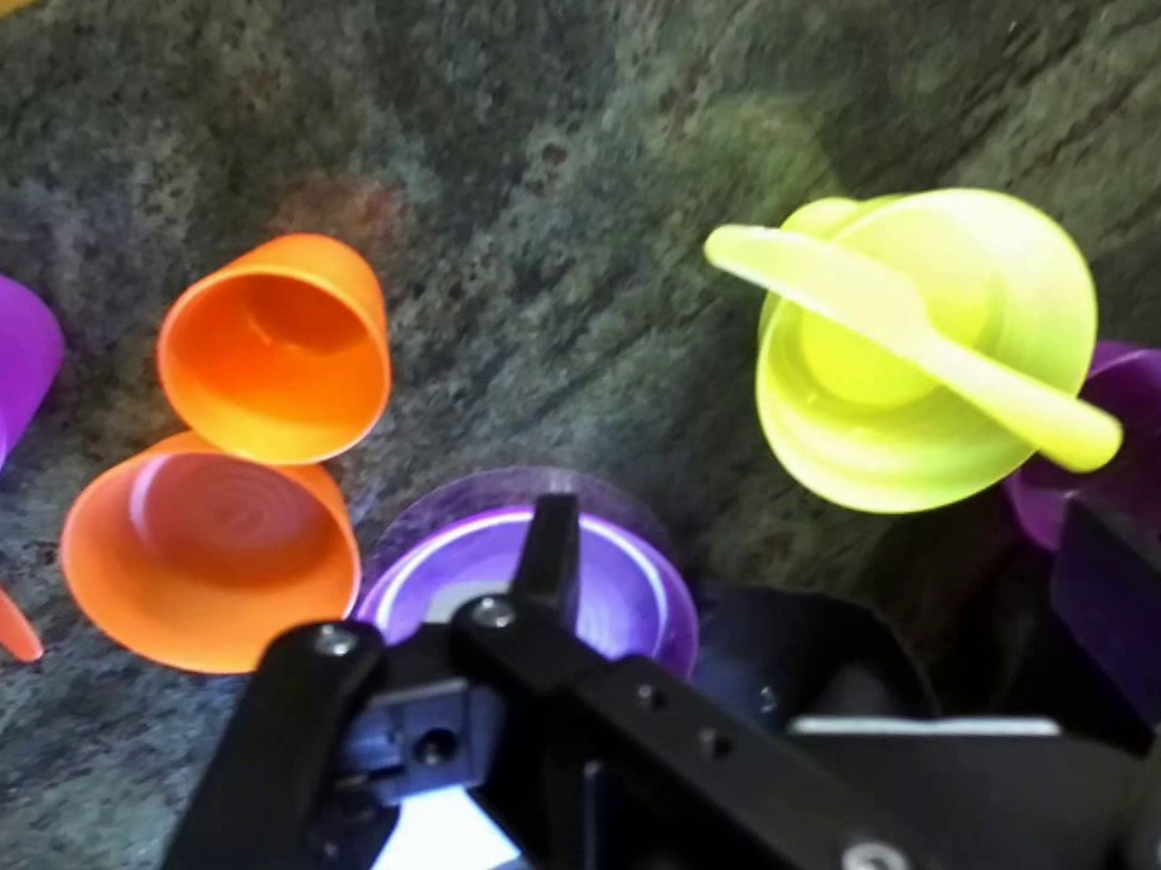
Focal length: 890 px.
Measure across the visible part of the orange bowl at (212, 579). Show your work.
Real size ≈ 12.1 cm
Edges: (92, 623), (330, 480)
Size in the image = sqrt((330 - 92)^2 + (623 - 480)^2) = 278 px
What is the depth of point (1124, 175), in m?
0.429
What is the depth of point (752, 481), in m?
0.474
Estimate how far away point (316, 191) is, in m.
0.369
